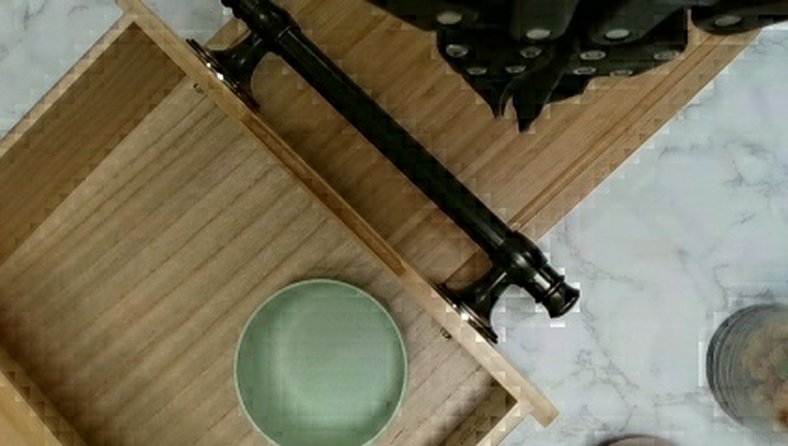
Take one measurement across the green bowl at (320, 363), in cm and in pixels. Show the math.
Actual size ≈ 11.2 cm
Edge pixels: (236, 362), (406, 362)
Size in pixels = 406 - 236 = 170 px
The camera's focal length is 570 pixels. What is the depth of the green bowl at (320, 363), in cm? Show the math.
Depth = focal length · actual size / size in pixels = 570 · 11.2 / 170 = 37.6 cm
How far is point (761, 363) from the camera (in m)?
0.383
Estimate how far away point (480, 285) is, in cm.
35.3
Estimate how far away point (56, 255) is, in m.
0.438
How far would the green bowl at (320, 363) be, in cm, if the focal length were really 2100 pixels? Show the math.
Depth = focal length · actual size / size in pixels = 2100 · 11.2 / 170 = 138.4 cm
